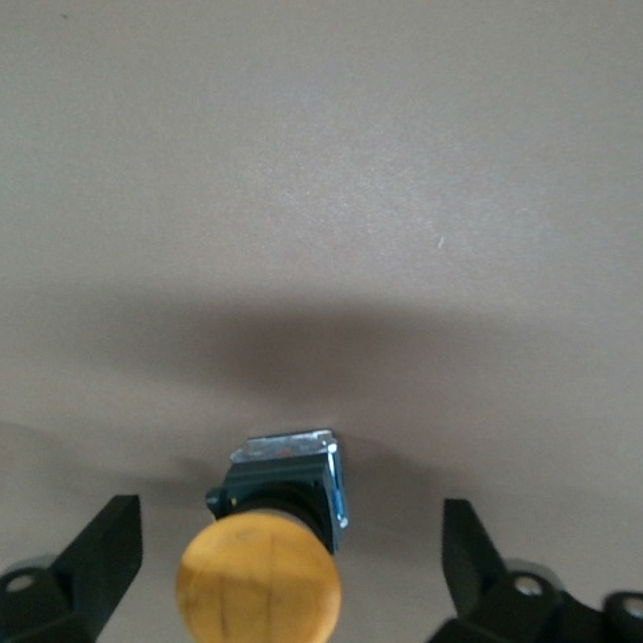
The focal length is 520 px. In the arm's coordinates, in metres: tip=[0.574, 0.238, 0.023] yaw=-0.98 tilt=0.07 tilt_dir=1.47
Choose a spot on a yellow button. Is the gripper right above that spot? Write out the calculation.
Yellow button: pixel (257, 582)
Going straight down, the gripper lands at: (297, 512)
Gap right in the picture ≈ -0.004 m
Gap up in the picture ≈ 0.005 m (measured in the arm's xy plane; from this camera angle, the point appears below the landing spot)
Picture right, in the arm's axes = (cos(yaw), sin(yaw)) = (cos(-0.98), sin(-0.98)) = (0.557, -0.830)
Picture up, in the arm's axes = (-sin(yaw), cos(yaw)) = (0.830, 0.557)
Move = gap right · picture right + gap up · picture up = -0.004 · (0.557, -0.830) + 0.005 · (0.830, 0.557) = (0.002, 0.006) m
Target = tip + move = (0.574, 0.238) + (0.002, 0.006) = (0.576, 0.244) m
Distance to move = √(0.002² + 0.006²) = 0.006 m
Lined up (within 0.02 m)? 0.006 < 0.02, so yes
